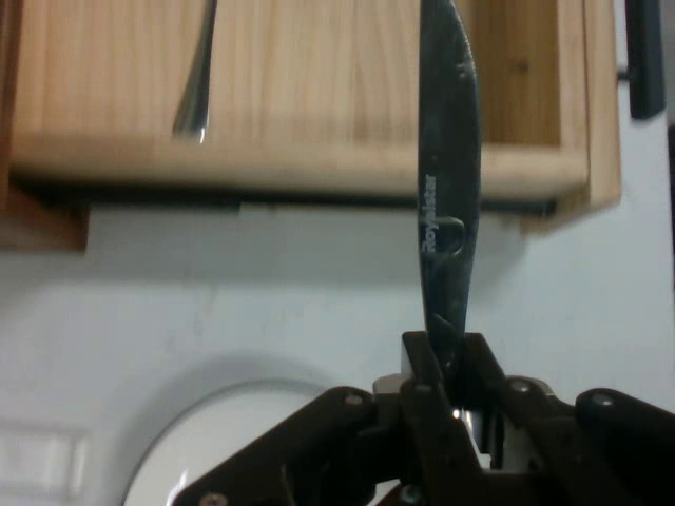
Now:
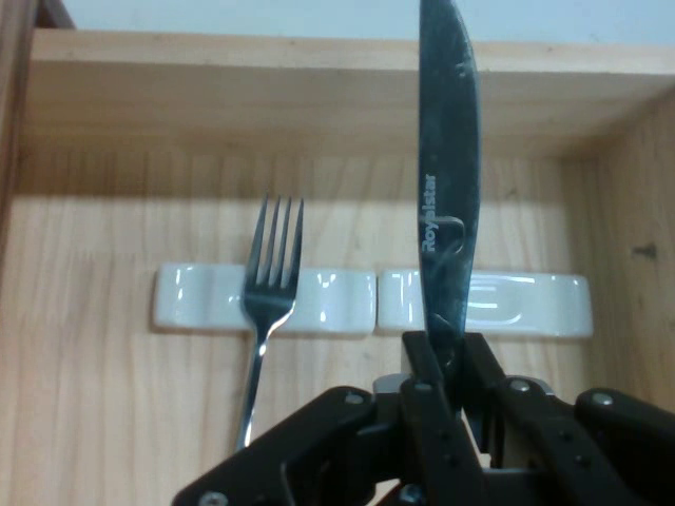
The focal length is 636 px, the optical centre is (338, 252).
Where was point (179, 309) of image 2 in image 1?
out of view
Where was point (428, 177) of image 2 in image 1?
moved
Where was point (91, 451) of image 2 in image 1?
[90, 28]
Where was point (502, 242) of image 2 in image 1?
out of view
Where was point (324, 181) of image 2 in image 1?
out of view
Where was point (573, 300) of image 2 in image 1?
out of view
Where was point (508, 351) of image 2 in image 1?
out of view
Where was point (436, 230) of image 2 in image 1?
moved
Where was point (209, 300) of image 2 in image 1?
out of view
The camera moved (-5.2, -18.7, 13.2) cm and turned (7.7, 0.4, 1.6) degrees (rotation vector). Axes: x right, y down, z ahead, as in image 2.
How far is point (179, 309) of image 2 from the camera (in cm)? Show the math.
Same point in image 1: out of view, so can't triangulate
Depth by eye ≈ 33.3 cm
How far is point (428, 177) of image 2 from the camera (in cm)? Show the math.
Same point in image 1: it moved, so can't triangulate
Depth by eye ≈ 17.0 cm
